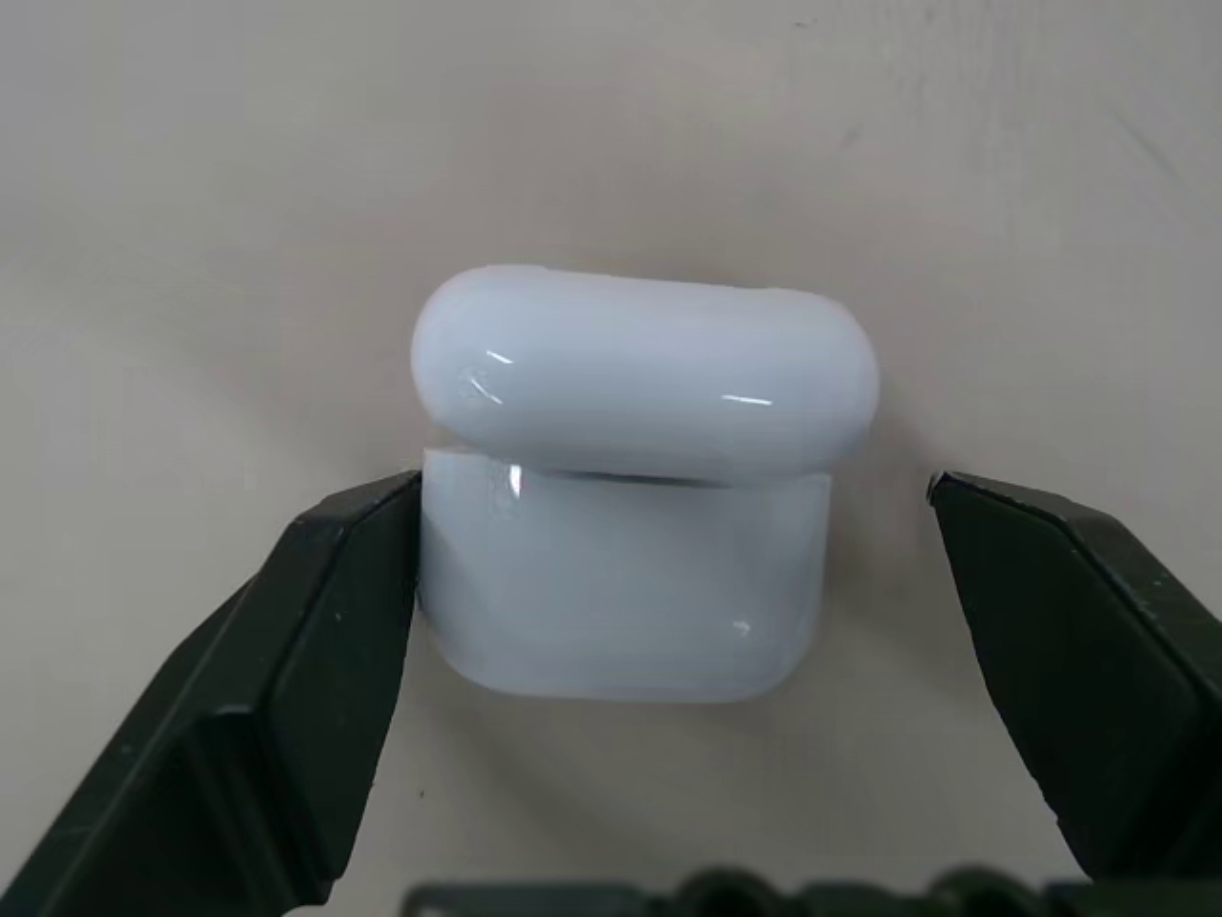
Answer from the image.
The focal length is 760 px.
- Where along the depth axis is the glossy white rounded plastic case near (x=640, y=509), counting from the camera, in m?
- 0.086 metres or so.
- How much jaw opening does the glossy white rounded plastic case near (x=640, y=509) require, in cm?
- About 4.8 centimetres, judging by the image.
